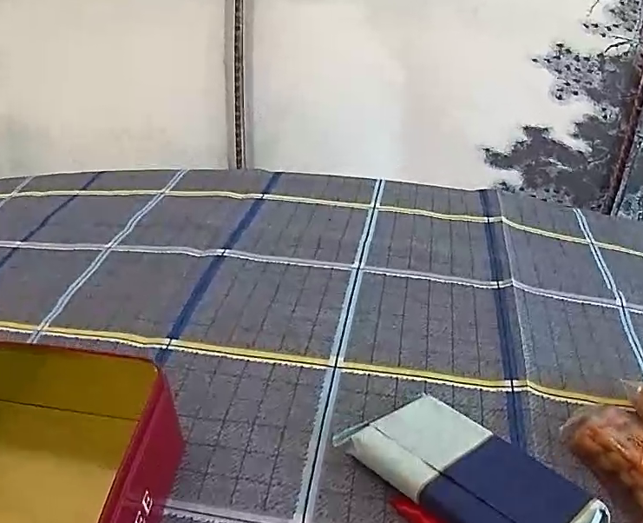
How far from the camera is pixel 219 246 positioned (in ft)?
1.409

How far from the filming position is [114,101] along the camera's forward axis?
0.706 metres

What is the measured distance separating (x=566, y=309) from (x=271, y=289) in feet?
0.708

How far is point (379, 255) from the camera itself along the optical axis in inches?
16.52

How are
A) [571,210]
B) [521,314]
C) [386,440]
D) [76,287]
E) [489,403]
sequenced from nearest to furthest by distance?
[386,440]
[489,403]
[521,314]
[76,287]
[571,210]

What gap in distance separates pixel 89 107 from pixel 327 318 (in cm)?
57.1

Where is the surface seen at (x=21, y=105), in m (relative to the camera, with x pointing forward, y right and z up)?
(0.722, -0.465, 0.269)

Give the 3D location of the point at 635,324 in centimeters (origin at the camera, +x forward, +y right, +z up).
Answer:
(35.6, 23.8, -3.8)

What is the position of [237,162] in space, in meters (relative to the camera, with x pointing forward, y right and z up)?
(0.731, -0.116, 0.141)

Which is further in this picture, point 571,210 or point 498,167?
point 498,167

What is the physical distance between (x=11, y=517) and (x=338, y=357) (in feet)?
0.683

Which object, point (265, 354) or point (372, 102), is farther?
point (372, 102)

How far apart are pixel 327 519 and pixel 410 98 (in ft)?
1.787

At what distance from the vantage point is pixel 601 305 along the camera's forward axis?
37.3 centimetres

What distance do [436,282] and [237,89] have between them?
42.5cm

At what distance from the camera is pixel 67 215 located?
19.47 inches

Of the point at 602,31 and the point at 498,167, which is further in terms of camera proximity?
the point at 498,167

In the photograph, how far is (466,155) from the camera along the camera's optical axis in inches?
26.37

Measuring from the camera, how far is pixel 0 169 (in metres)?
0.786

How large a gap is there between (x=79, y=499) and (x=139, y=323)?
138mm

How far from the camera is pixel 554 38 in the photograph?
22.27 inches

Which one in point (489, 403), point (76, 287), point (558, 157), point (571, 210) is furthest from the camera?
point (558, 157)

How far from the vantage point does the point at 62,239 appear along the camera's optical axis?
45.3cm
